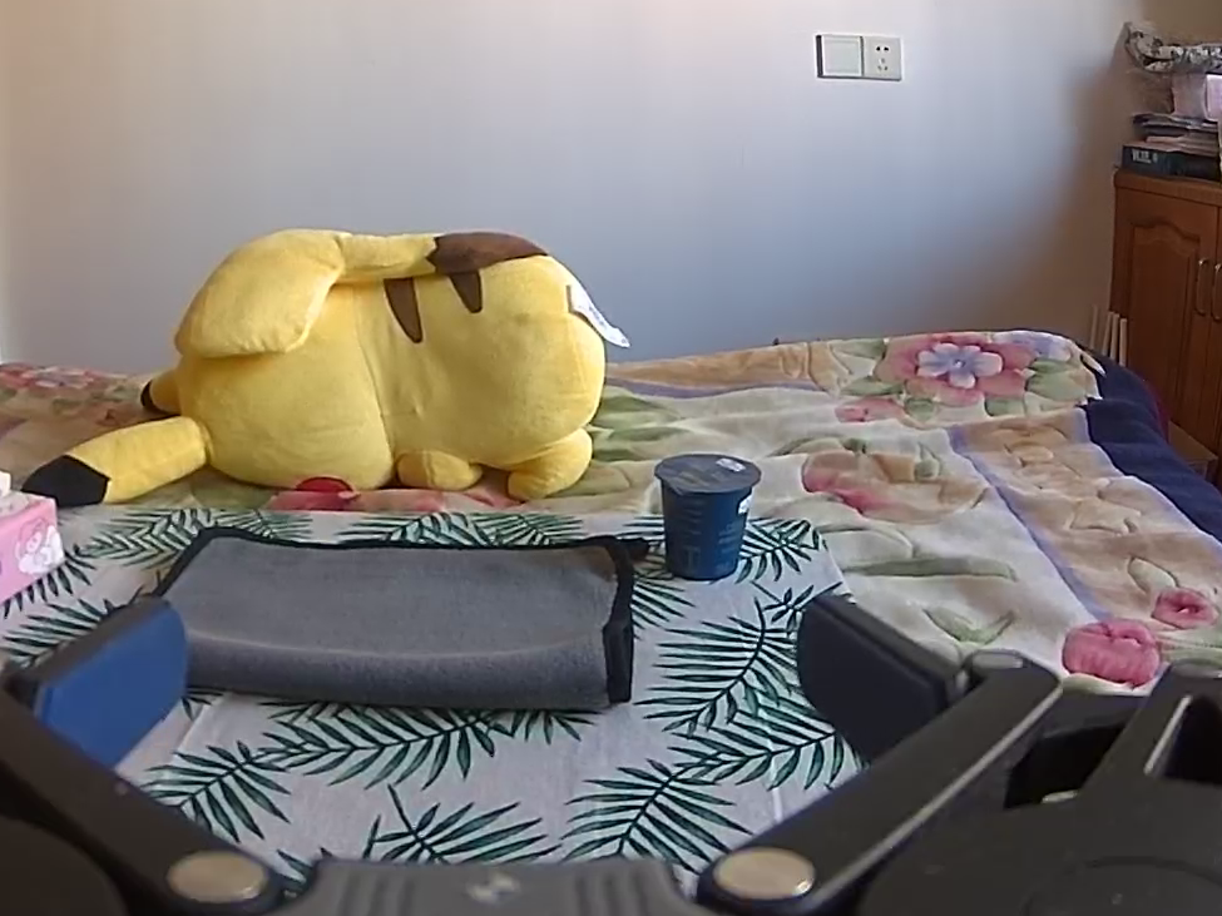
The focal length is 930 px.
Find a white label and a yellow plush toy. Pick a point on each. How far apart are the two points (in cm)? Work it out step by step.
White label: at (585, 308), depth ≈ 79.5 cm
Yellow plush toy: at (425, 360), depth ≈ 78.3 cm
Difference across the image ≈ 14.4 cm
Depth difference = 79.5 − 78.3 = 1.2 cm
Distance = √(difference across the image² + depth difference²) = √(14.4² + 1.2²) = 14.4 cm
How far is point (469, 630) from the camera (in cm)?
50.6
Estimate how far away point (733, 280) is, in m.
1.755
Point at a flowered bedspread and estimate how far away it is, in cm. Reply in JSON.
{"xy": [940, 466], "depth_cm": 75.9}
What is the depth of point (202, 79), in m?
1.761
